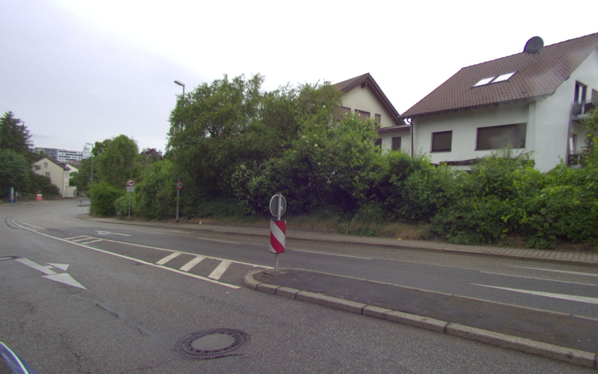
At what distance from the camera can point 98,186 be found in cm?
5350

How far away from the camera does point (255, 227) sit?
823 inches

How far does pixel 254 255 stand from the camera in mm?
10971

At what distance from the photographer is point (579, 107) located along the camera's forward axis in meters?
20.4

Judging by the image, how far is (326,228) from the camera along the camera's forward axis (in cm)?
1739

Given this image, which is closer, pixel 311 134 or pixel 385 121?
pixel 311 134

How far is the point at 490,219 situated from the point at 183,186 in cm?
2122

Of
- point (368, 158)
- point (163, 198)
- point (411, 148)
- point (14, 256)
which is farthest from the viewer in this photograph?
point (163, 198)

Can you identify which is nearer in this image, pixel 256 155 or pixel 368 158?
pixel 368 158

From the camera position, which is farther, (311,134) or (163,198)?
(163,198)

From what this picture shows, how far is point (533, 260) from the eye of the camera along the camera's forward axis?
9895 mm

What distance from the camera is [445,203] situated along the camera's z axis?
46.9ft

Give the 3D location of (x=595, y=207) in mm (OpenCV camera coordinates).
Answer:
(8907, 581, 10493)

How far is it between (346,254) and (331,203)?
23.4 ft

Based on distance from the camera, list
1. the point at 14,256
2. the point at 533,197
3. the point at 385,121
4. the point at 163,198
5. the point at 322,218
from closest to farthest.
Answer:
the point at 14,256, the point at 533,197, the point at 322,218, the point at 163,198, the point at 385,121

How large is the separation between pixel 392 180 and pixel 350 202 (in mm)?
3457

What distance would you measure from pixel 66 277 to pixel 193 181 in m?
15.8

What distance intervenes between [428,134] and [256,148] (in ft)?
41.4

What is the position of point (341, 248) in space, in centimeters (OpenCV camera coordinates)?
(158, 223, 1314)

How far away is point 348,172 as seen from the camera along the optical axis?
16510mm

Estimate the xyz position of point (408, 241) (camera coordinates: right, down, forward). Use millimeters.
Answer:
(4412, 2125, 14192)

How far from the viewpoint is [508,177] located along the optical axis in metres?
12.6

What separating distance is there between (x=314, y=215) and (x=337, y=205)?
55.6 inches
